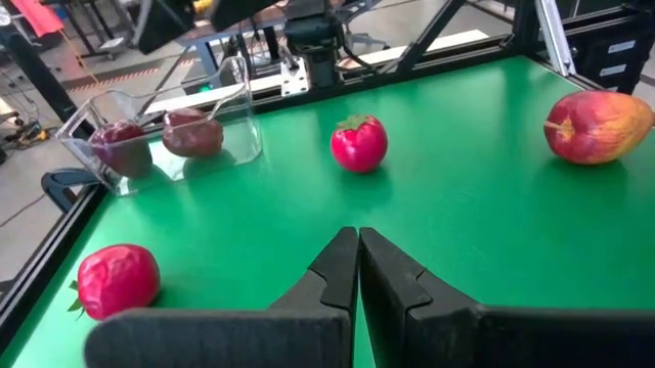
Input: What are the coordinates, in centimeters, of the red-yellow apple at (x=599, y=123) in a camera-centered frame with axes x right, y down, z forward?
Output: (25.0, -6.0, 30.4)
